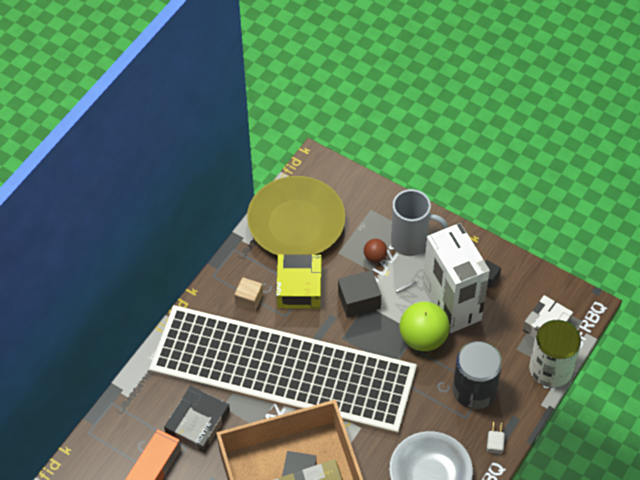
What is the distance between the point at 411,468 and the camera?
2.54 metres

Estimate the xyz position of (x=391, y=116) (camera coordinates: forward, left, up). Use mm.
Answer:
(3846, -177, 305)

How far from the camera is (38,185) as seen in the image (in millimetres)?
2394

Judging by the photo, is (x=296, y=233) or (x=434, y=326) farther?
(x=296, y=233)

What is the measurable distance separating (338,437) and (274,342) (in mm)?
204

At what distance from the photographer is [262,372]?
2618 millimetres

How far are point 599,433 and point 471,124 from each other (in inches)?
34.23

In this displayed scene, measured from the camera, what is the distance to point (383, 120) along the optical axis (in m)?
3.84

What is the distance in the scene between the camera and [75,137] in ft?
7.96

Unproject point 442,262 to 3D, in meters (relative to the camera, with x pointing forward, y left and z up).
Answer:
(2.560, -0.202, -0.037)

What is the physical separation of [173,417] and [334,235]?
0.45 m

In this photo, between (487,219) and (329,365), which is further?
(487,219)

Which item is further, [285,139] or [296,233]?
[285,139]

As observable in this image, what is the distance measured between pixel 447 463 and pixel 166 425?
465mm

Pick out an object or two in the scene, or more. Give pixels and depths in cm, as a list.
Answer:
- keyboard (283, 368): 262.2 cm
- box (299, 281): 268.2 cm

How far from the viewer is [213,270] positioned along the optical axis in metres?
2.75

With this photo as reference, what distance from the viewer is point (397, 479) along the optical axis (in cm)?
251.3

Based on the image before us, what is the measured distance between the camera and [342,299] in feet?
8.82
